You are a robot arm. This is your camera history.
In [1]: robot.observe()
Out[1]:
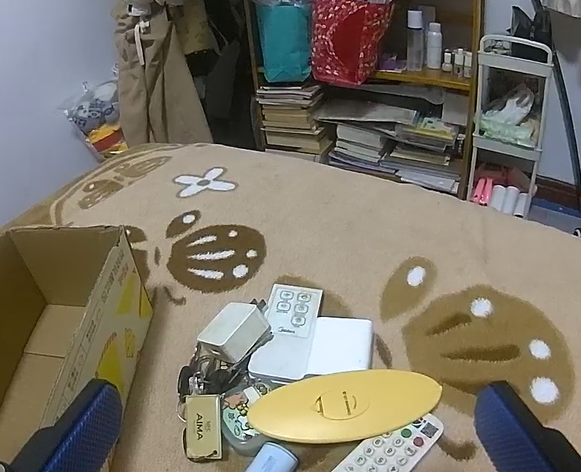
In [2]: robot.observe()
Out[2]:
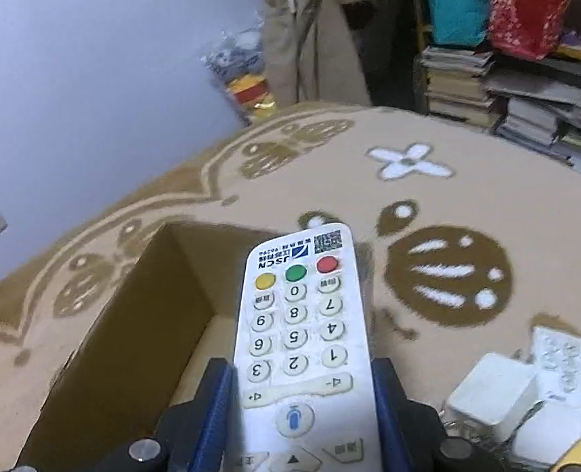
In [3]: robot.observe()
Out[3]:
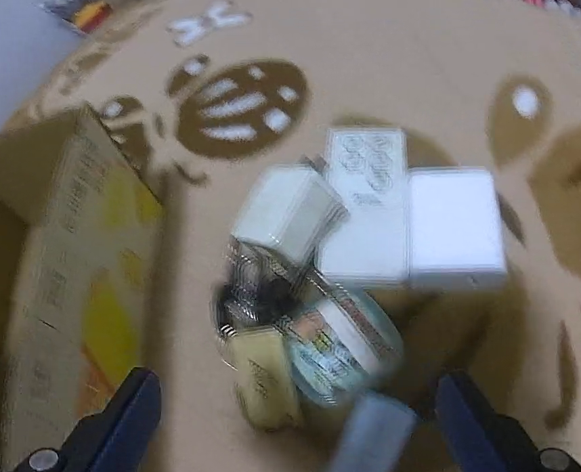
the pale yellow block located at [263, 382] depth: 196 millimeters
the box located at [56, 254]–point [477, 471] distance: 184 millimeters
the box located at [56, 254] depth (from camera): 172 millimeters
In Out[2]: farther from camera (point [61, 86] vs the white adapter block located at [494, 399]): Point [61, 86]
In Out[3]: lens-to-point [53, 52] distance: 1099 millimeters
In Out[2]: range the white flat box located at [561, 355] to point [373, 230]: 208 millimeters
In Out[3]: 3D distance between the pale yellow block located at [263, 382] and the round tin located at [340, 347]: 42 millimeters
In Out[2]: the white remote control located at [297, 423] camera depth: 99 millimeters
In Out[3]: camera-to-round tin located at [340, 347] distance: 191 millimeters
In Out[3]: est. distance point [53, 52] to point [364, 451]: 1407 millimeters
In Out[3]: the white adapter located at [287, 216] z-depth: 219 millimeters
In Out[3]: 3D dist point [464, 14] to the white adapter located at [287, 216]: 282 millimeters
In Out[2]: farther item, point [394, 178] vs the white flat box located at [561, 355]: Point [394, 178]
